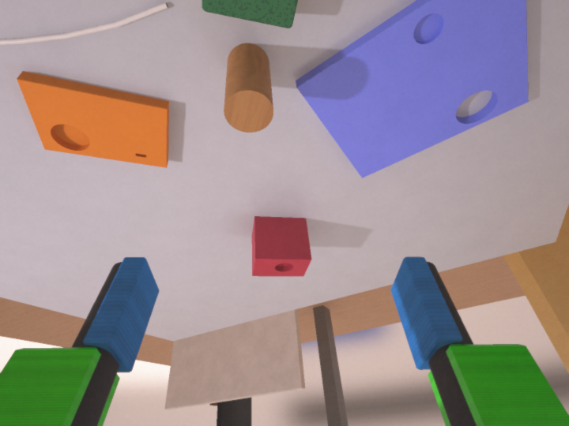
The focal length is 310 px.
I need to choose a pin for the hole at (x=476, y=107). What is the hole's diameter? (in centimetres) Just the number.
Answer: 4.1
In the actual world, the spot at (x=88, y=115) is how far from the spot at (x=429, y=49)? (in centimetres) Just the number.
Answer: 32.7
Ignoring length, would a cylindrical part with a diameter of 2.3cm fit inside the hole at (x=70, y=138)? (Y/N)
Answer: Y.
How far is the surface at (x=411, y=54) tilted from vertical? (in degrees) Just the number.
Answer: 90
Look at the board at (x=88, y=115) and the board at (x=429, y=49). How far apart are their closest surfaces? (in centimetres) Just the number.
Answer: 12.8
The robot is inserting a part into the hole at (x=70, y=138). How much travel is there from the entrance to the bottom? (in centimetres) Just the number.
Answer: 0.9
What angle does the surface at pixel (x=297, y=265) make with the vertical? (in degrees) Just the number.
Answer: 89
